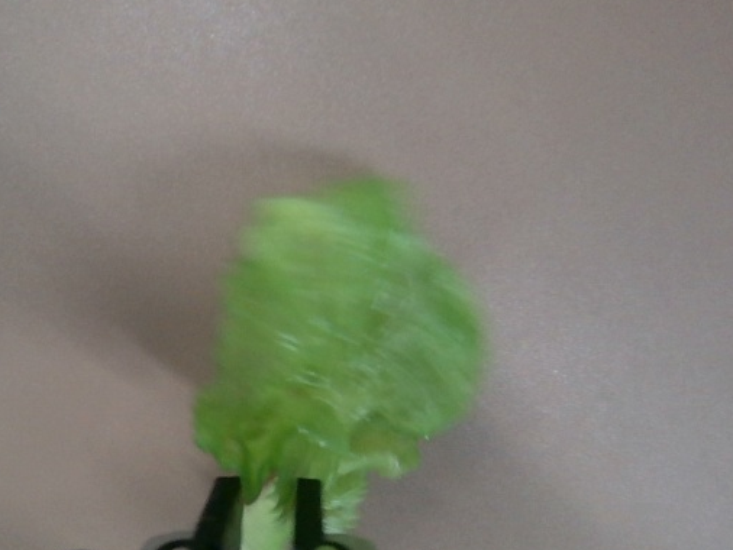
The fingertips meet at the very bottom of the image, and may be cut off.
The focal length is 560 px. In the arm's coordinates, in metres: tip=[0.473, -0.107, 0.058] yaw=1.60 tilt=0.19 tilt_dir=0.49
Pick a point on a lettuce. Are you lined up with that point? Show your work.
Lettuce: pixel (341, 343)
Spot straight below the gripper: (266, 530)
Error right in the picture ≈ 0.025 m
Error up in the picture ≈ 0.050 m
Picture right, in the arm's axes = (cos(yaw), sin(yaw)) = (cos(1.60), sin(1.60)) = (-0.029, 1.000)
Picture up, in the arm's axes = (-sin(yaw), cos(yaw)) = (-1.000, -0.029)
Move = error right × picture right + error up × picture up = 0.025 × (-0.029, 1.000) + 0.050 × (-1.000, -0.029) = (-0.051, 0.024) m
Target = tip + move = (0.473, -0.107) + (-0.051, 0.024) = (0.422, -0.083) m
Length of the move = √((-0.051)² + 0.024²) = 0.056 m
Lined up (within 0.02 m)? 0.056 ≥ 0.02, so no
